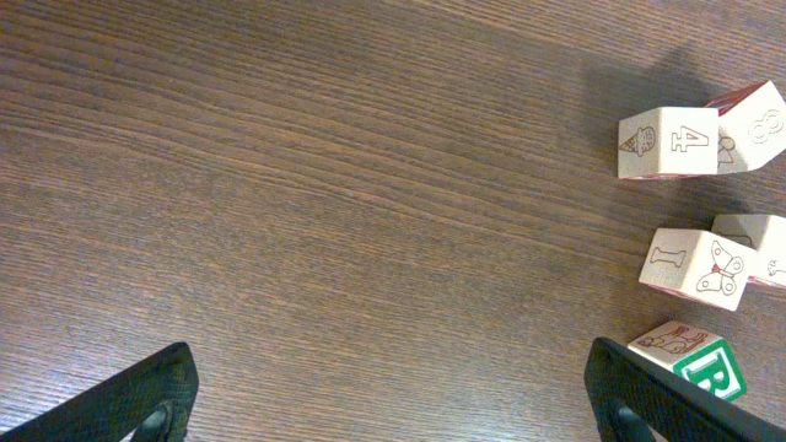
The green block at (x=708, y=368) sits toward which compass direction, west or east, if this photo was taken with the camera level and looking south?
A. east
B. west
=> B. west
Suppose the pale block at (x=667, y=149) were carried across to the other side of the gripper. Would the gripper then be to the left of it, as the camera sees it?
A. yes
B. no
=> B. no
